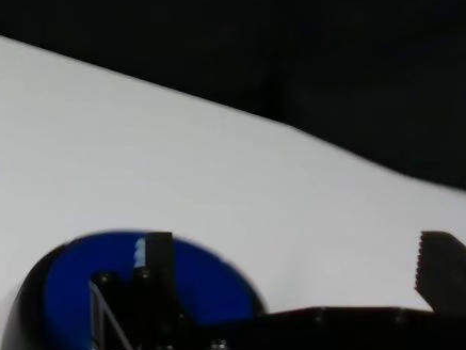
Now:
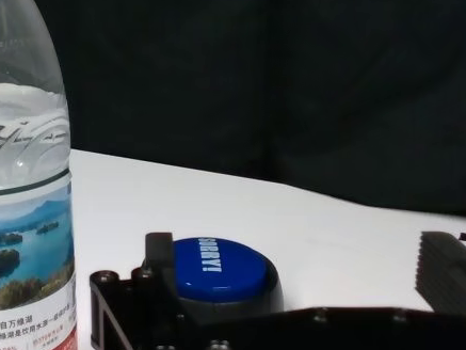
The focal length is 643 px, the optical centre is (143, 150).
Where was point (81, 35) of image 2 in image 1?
out of view
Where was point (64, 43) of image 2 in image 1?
out of view
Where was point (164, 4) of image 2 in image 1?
out of view
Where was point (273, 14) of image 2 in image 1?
out of view
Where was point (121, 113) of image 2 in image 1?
out of view
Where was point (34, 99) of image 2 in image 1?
out of view
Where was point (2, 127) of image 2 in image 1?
out of view
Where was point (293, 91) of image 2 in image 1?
out of view
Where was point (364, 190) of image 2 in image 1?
[408, 154]
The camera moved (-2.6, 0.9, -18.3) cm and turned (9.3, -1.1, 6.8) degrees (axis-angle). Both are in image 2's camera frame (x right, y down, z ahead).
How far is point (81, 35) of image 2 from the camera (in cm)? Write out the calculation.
In image 1: out of view, so can't triangulate
Estimated depth ~ 61.4 cm
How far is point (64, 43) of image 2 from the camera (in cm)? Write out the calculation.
In image 1: out of view, so can't triangulate
Estimated depth ~ 62.5 cm
